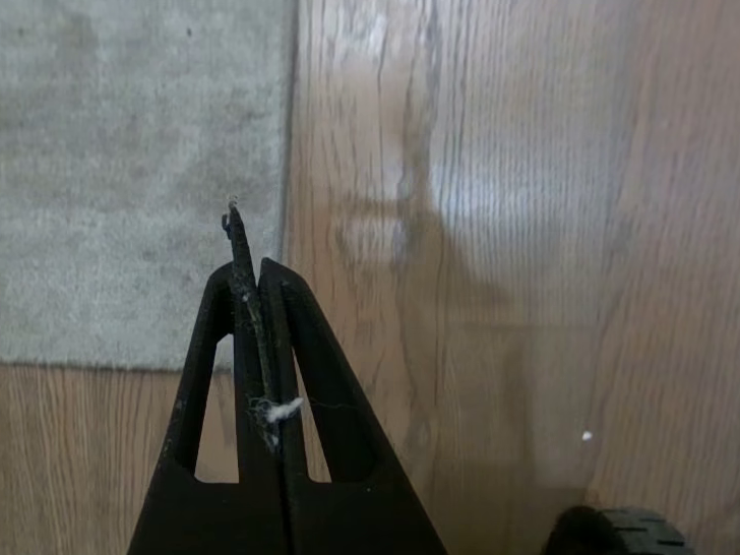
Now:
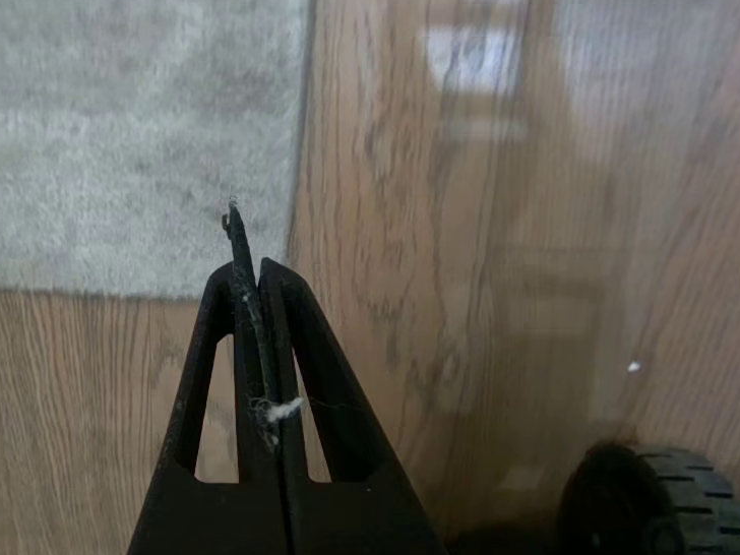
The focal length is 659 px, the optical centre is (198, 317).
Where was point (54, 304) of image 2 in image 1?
[67, 377]
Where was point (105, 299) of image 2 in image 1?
[113, 371]
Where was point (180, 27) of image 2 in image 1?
[182, 144]
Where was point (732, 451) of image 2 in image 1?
[689, 517]
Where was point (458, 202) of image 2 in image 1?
[418, 287]
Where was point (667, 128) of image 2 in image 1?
[585, 225]
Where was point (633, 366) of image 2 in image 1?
[586, 435]
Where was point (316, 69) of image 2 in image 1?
[293, 178]
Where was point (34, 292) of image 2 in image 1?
[49, 365]
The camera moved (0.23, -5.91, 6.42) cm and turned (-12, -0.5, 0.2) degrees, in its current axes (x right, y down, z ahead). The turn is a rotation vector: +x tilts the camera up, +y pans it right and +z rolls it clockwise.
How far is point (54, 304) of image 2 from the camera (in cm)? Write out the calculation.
Match in image 1: (67, 377)
Lens distortion: small
Without the rotation = (67, 377) rotated by (12, 0.5, -0.2) degrees = (73, 239)
Disparity in y = 239 - 304 = -65 px
Pixels from centre = 239 - 317 = -78 px
Depth = (focal length · move down - pixels from centre · move ahead) / disparity = (659 · (-5.91) - (-78) · 6.42) / (-65) = (-3894.69 - (-500.76)) / (-65) = -3393.93 / (-65) = 52.2 cm
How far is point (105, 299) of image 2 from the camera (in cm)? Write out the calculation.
Match in image 1: (113, 371)
Lens distortion: small
Without the rotation = (113, 371) rotated by (12, 0.5, -0.2) degrees = (118, 233)
Disparity in y = 233 - 299 = -66 px
Pixels from centre = 233 - 317 = -84 px
Depth = (focal length · move down - pixels from centre · move ahead) / disparity = (659 · (-5.91) - (-84) · 6.42) / (-66) = (-3894.69 - (-539.28)) / (-66) = -3355.41 / (-66) = 50.8 cm
